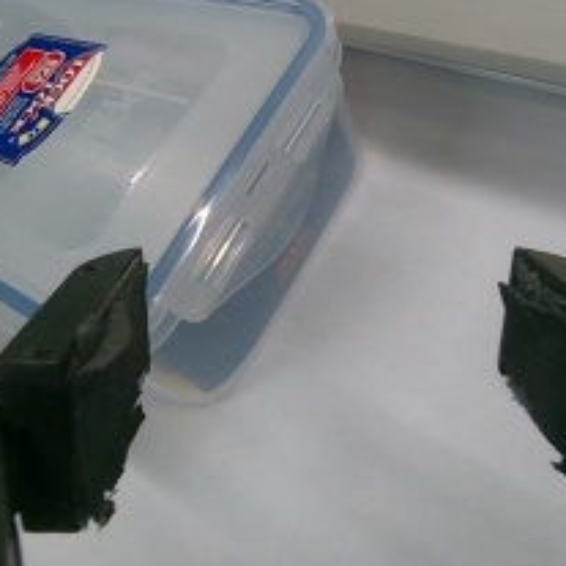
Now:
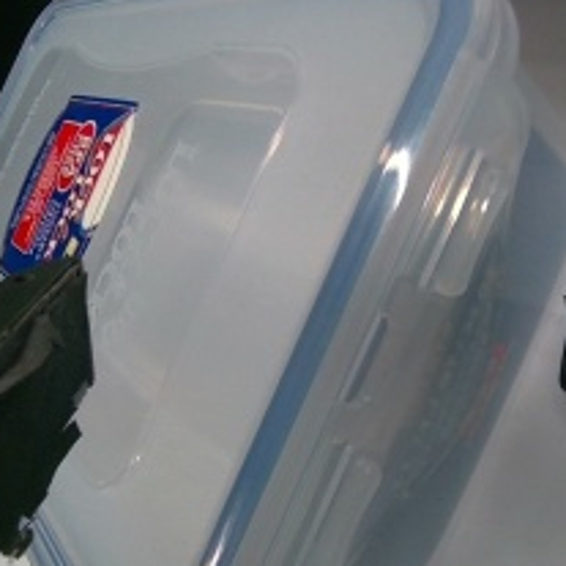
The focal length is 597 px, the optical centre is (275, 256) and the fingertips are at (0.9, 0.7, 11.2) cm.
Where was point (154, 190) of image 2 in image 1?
[122, 94]
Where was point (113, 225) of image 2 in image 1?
[85, 112]
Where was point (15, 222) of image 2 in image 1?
out of view
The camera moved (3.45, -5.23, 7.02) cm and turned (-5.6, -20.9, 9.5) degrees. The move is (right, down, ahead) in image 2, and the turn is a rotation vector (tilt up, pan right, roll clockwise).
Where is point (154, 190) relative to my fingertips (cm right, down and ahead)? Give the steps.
In image 1: (122, 94)
Lens distortion: small
Without the rotation = (122, 94) rotated by (5.6, 20.9, -9.5) degrees = (312, 45)
Shift in x = 312 - 154 = 158 px
Pixels from centre = 312 - 275 = 37 px
Depth = (focal length * move right - pixels from centre * move ahead) / shift = (597 * 3.45 - 37 * 7.02) / 158 = (2059.65 - 259.74) / 158 = 1799.91 / 158 = 11.4 cm
Right of the camera = (x - centre x) * depth / focal length = (154 - 275) * 11.4 / 597 = -2.3 cm
Down from the camera = (y - centre y) * depth / focal length = (190 - 256) * 11.4 / 597 = -1.3 cm
Offset = (right, down, depth) - fingertips = (-2.3, -1.3, 11.4) - (0.9, 0.7, 11.2) = (-3.2, -2.0, 0.2) cm
Between the fingers? maybe
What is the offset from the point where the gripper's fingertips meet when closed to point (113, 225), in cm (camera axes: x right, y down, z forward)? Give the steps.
In image 1: (85, 112)
Lens distortion: small
Without the rotation = (85, 112) rotated by (5.6, 20.9, -9.5) degrees = (281, 73)
Shift in x = 281 - 113 = 168 px
Pixels from centre = 281 - 275 = 6 px
Depth = (focal length * move right - pixels from centre * move ahead) / shift = (597 * 3.45 - 6 * 7.02) / 168 = (2059.65 - 42.12) / 168 = 2017.53 / 168 = 12.0 cm
Right of the camera = (x - centre x) * depth / focal length = (113 - 275) * 12.0 / 597 = -3.3 cm
Down from the camera = (y - centre y) * depth / focal length = (225 - 256) * 12.0 / 597 = -0.6 cm
Offset = (right, down, depth) - fingertips = (-3.3, -0.6, 12.0) - (0.9, 0.7, 11.2) = (-4.2, -1.3, 0.8) cm
Between the fingers? maybe
